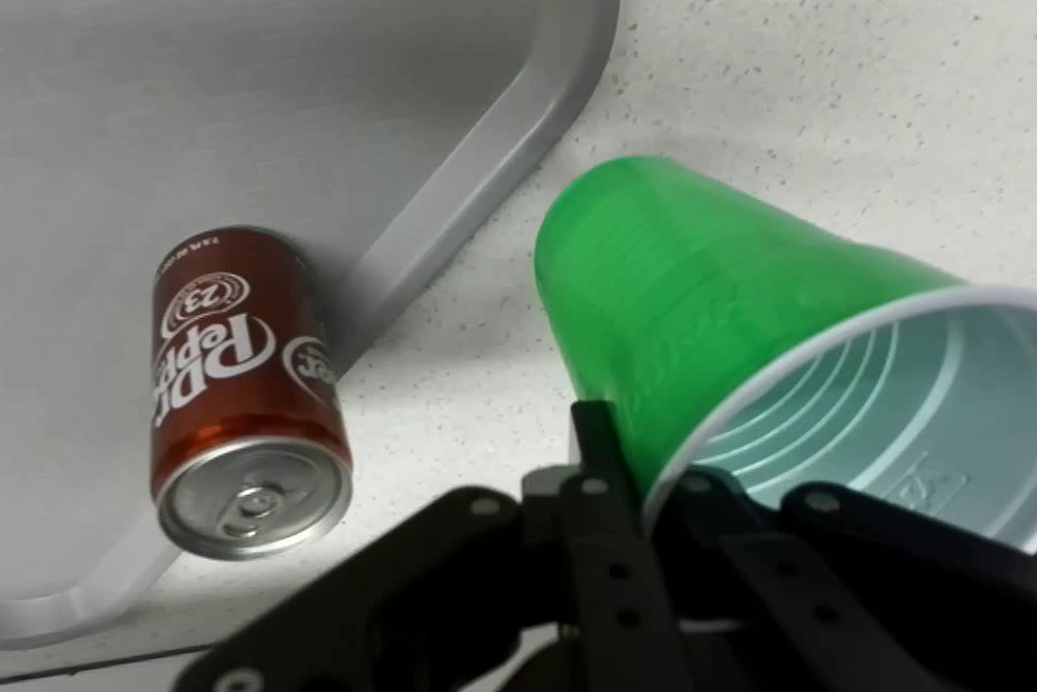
[request] Next: overall length of the soda can. [meters]
[reply] 0.113 m.
[request] Depth reading at the soda can, in meters?
[reply] 0.205 m.
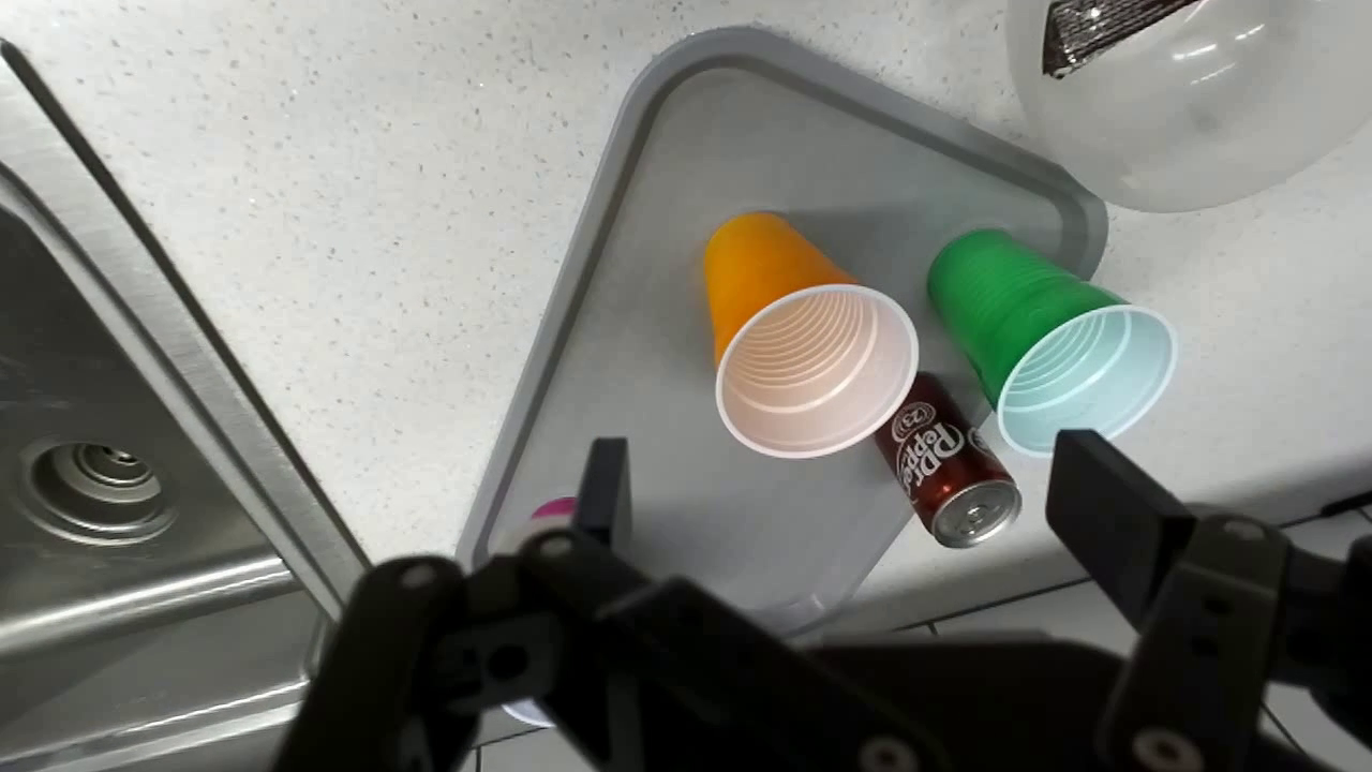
[request] Next: overall length of the green cup at pixel (1035, 317). [meters]
[reply] 0.126 m.
[request] Depth reading at the green cup at pixel (1035, 317), in meters?
[reply] 0.373 m.
